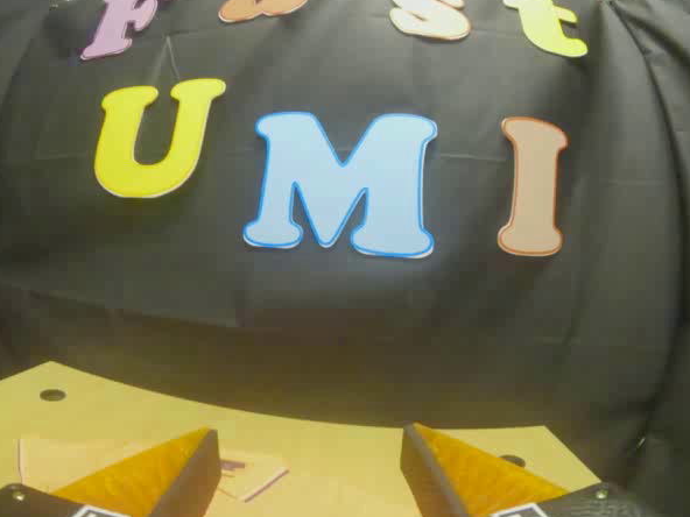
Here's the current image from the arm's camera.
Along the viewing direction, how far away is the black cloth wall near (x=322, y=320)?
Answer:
Roughly 64.8 cm.
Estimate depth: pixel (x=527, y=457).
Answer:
The camera is 48.5 cm from pixel (x=527, y=457).
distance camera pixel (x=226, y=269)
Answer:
Looks like 65.9 cm.
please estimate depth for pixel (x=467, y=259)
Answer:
It's about 64.5 cm away.
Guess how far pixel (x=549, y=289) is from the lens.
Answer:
63.3 cm, roughly.
